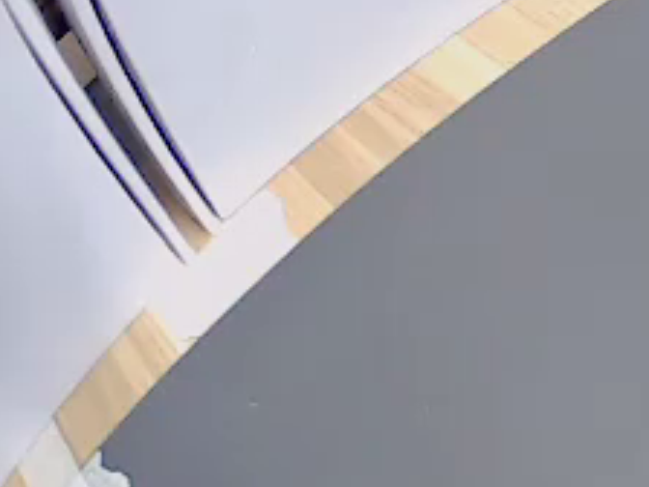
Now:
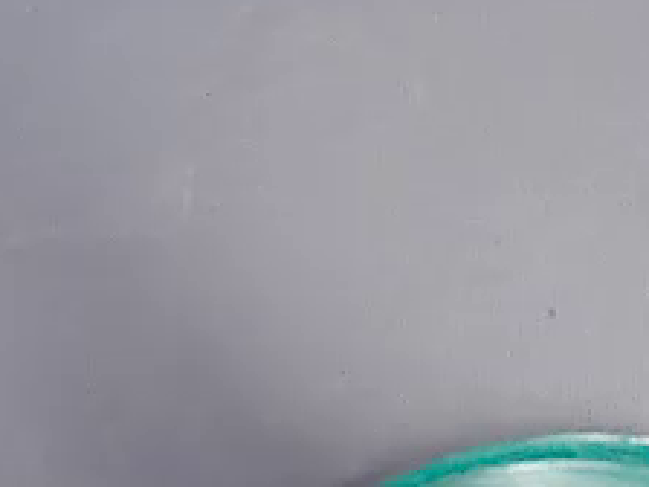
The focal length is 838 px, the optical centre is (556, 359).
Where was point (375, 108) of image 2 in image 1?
out of view
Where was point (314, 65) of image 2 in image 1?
out of view
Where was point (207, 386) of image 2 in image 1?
out of view
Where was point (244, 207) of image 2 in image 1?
out of view
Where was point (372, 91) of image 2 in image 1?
out of view
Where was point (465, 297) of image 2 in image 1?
out of view
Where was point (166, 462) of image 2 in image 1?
out of view
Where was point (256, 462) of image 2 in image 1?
out of view
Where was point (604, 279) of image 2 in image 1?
out of view
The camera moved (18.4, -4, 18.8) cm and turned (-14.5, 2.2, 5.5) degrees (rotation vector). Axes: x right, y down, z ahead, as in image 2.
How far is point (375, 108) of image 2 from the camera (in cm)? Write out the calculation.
Same point in image 1: out of view, so can't triangulate
Estimated depth ≈ 9.1 cm
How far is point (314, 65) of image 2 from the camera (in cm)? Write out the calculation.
Same point in image 1: out of view, so can't triangulate
Estimated depth ≈ 9.1 cm
